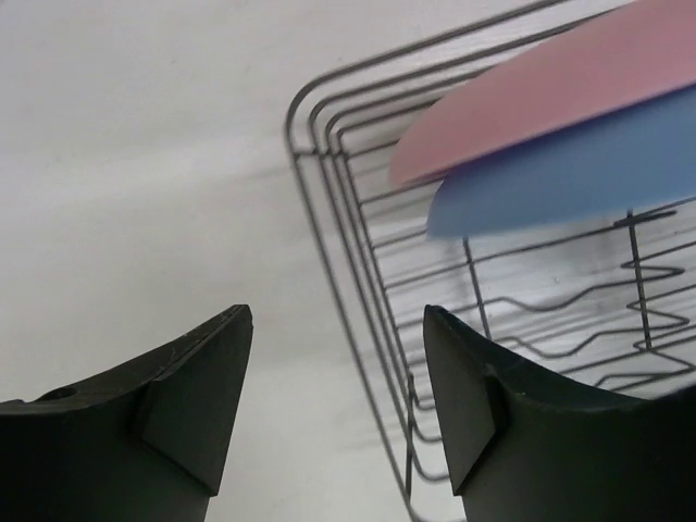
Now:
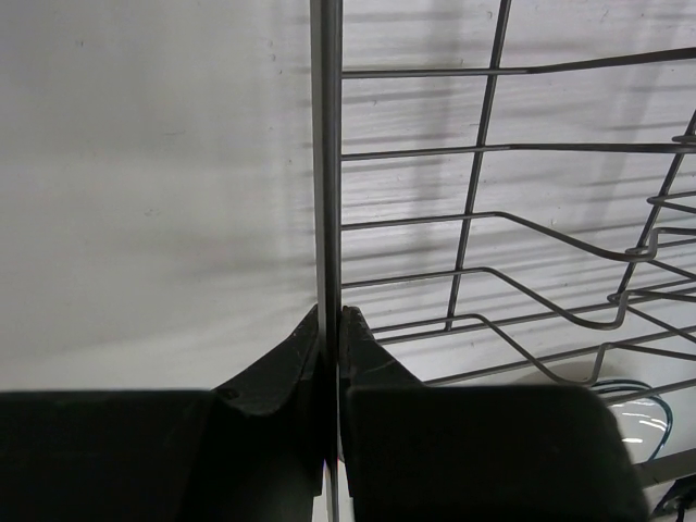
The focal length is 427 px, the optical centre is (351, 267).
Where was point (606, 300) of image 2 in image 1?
[634, 350]
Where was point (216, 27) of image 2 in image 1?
[298, 192]
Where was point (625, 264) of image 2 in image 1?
[637, 315]
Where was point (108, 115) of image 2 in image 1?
[247, 242]
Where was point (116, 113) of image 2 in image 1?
[251, 241]
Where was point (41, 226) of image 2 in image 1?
[212, 306]
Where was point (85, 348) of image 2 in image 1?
hidden
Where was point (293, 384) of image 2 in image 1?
on the gripper
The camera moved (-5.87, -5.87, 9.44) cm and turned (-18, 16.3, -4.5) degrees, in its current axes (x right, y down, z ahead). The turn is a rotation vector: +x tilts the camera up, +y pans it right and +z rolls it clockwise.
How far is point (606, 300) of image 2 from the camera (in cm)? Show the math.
Match in image 1: (634, 350)
Lens distortion: small
With the camera's turn undone = (634, 350) rotated by (18, -16.3, 4.5) degrees = (479, 227)
Shift in x = 479 - 606 = -127 px
Pixels from centre = 479 - 351 = 128 px
Depth = (focal length · move right - pixels from centre · move ahead) / shift = (427 · (-5.87) - 128 · 9.44) / (-127) = (-2506.49 - 1208.32) / (-127) = -3714.81 / (-127) = 29.3 cm
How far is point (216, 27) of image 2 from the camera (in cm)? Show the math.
Match in image 1: (298, 192)
Lens distortion: small
With the camera's turn undone = (298, 192) rotated by (18, -16.3, 4.5) degrees = (164, 15)
Shift in x = 164 - 216 = -52 px
Pixels from centre = 164 - 351 = -187 px
Depth = (focal length · move right - pixels from centre · move ahead) / shift = (427 · (-5.87) - (-187) · 9.44) / (-52) = (-2506.49 - (-1765.28)) / (-52) = -741.21 / (-52) = 14.3 cm
